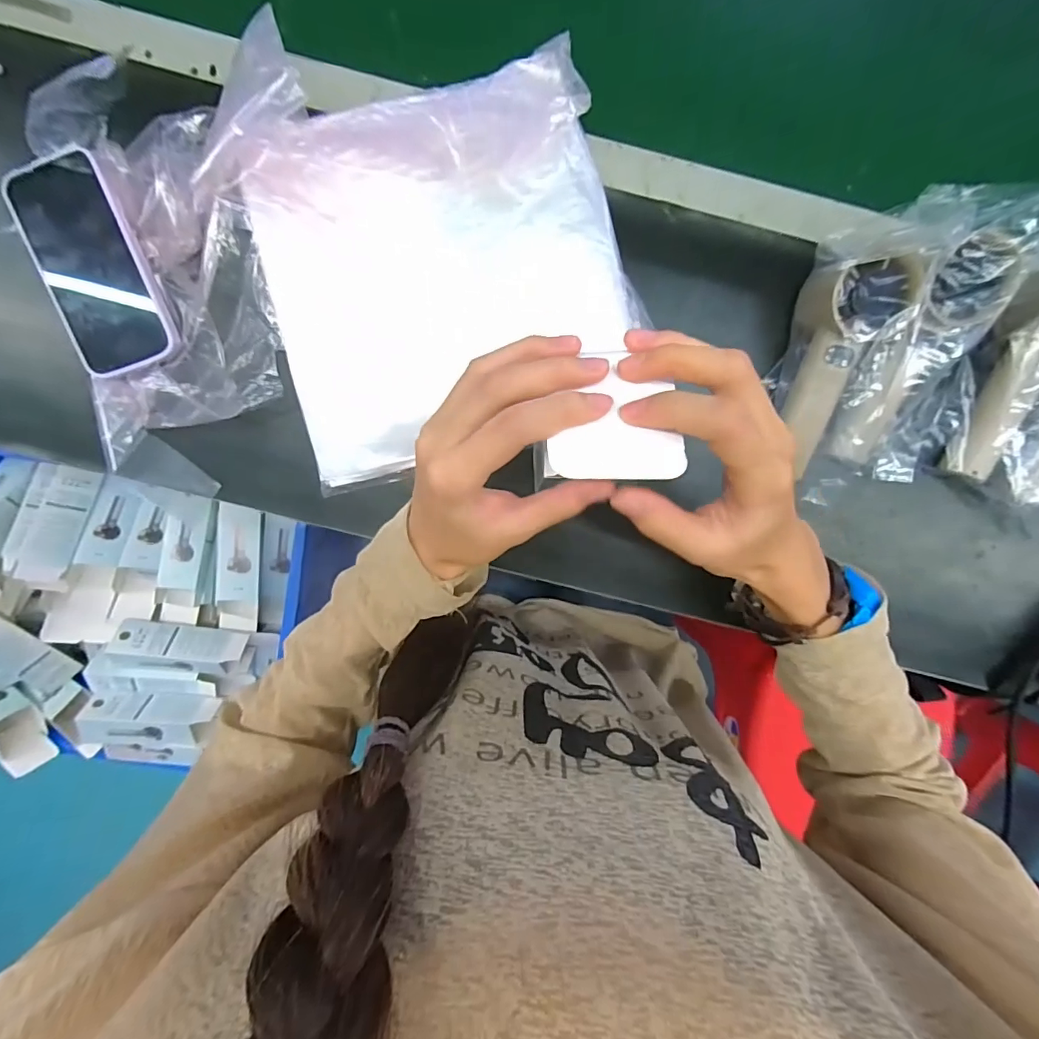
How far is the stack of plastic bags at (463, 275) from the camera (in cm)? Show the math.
Endpoints: (566, 33), (325, 487)
Real size: about 37.1 cm
Size in pixels = sqrt((566 - 325)^2 + (487 - 33)^2) = 514 px
Focal length: about 490 px
Depth = focal length * real size / size in pixels = 490 * 37.1 / 514 = 35.4 cm
